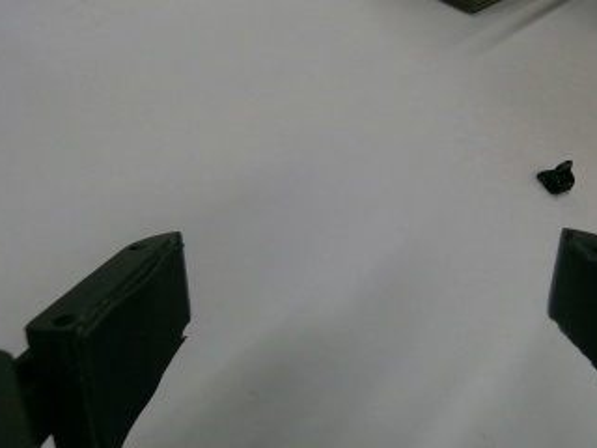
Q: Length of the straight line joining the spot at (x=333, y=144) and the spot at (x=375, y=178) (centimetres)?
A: Estimated: 3.0 cm.
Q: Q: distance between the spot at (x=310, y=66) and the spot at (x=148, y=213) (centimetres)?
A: It comes to 13.4 cm.
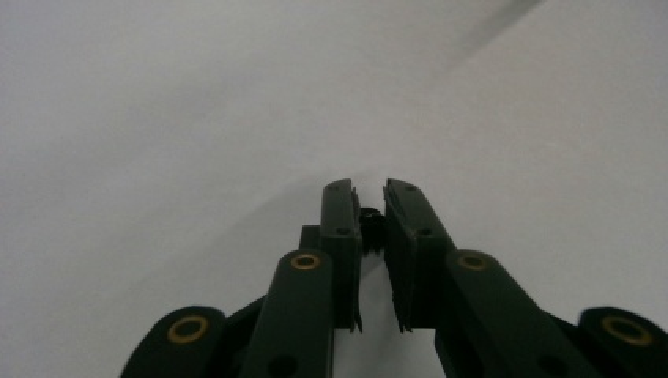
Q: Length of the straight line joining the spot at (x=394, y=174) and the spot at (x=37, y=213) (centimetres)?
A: Estimated: 11.6 cm.
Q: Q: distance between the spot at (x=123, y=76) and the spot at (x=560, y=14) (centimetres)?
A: It comes to 20.5 cm.
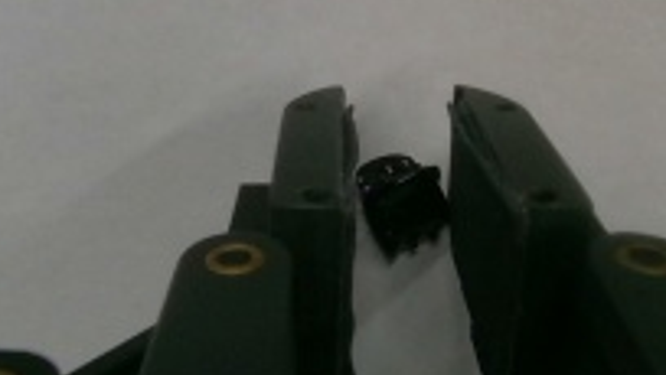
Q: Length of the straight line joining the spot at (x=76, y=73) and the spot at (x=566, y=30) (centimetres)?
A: Estimated: 8.7 cm.
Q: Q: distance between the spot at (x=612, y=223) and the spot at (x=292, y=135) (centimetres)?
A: It comes to 6.2 cm.
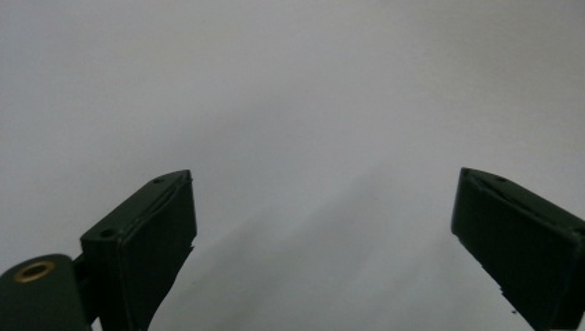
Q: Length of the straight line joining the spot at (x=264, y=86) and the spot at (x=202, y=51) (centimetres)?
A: Estimated: 5.1 cm.
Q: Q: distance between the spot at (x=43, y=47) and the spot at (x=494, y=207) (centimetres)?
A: It comes to 25.2 cm.
